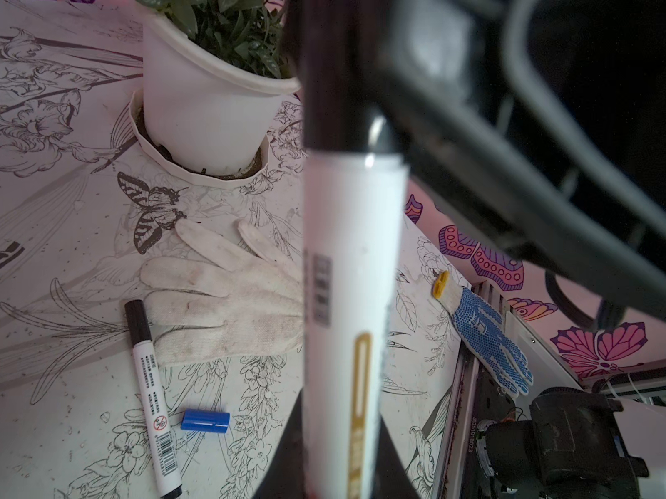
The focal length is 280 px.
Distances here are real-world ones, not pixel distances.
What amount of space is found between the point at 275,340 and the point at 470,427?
0.930ft

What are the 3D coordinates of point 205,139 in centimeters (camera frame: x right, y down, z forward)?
(-13.4, -10.8, 29.4)

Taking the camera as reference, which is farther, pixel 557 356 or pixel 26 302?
pixel 557 356

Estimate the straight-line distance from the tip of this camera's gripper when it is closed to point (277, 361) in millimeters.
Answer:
203

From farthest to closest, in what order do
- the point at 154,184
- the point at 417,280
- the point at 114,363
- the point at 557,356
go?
the point at 557,356
the point at 417,280
the point at 154,184
the point at 114,363

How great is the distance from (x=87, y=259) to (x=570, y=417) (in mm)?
468

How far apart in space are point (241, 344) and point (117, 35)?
0.422 m

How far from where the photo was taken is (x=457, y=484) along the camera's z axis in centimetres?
32.0

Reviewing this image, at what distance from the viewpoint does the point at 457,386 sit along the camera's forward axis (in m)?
0.397

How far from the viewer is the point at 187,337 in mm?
247

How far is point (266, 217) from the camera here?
362mm

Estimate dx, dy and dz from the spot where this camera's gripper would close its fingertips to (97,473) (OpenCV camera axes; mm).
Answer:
(-156, 90, 92)

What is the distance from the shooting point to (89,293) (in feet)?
0.754

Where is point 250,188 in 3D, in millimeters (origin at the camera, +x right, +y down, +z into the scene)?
(-109, -76, 371)

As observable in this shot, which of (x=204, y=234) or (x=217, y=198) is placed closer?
(x=204, y=234)

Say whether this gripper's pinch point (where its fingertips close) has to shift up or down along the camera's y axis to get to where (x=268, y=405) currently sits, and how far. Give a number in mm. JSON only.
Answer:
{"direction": "down", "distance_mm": 85}

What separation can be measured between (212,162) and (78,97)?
5.94 inches

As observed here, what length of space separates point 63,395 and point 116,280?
84 millimetres

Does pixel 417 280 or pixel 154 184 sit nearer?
pixel 154 184

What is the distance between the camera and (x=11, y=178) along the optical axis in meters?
0.238

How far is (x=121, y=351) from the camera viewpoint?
0.224 m

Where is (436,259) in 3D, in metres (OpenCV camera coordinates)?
(0.194, 0.017, 0.523)

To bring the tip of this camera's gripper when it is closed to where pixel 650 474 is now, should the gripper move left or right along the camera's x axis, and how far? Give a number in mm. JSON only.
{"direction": "right", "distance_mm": 257}

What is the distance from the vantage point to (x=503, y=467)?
0.314m

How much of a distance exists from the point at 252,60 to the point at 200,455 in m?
0.309

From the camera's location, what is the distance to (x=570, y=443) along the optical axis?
0.865 ft

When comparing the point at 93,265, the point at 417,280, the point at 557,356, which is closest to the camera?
the point at 93,265
